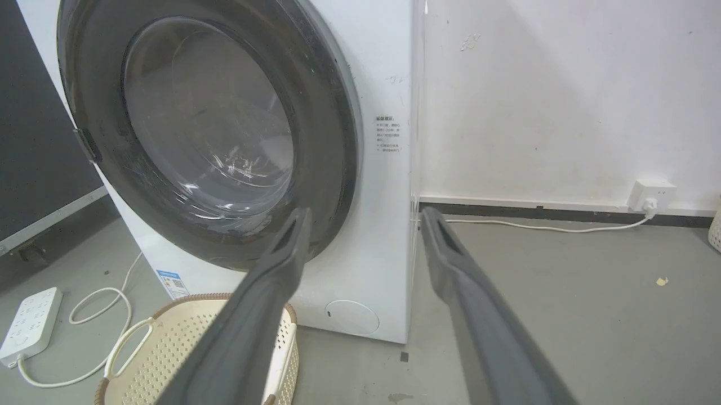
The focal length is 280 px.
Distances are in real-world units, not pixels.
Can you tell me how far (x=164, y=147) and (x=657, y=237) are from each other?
1.30 metres

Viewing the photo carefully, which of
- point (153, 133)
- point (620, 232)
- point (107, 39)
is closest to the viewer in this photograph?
point (107, 39)

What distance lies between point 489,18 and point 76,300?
1394mm

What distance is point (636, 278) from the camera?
67.6 centimetres

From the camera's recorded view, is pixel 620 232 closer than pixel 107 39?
No

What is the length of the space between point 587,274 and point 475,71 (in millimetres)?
619

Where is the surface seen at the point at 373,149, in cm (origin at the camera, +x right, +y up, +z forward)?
(1.9, 6.6, 35.7)

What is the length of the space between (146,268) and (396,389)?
33.59 inches

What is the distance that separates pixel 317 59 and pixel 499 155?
728 millimetres

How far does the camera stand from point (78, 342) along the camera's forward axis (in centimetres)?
65.1

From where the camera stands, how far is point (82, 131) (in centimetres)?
42.6

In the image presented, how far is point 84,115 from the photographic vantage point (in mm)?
418

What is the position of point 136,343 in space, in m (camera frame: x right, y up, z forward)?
(-0.535, -0.346, 0.636)

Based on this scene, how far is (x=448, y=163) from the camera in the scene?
885 millimetres

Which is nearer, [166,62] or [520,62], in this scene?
[166,62]

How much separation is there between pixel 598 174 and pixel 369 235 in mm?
799

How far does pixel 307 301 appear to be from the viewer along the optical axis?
0.56 metres

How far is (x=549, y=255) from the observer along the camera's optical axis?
77.9cm

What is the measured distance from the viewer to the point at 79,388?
0.55m

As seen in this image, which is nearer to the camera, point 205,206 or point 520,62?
point 205,206

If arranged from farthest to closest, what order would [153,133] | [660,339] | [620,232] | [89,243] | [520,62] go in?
[89,243], [620,232], [520,62], [660,339], [153,133]

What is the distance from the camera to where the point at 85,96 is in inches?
16.01

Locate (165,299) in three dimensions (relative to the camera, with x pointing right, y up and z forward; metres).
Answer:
(-0.539, -0.278, 0.752)
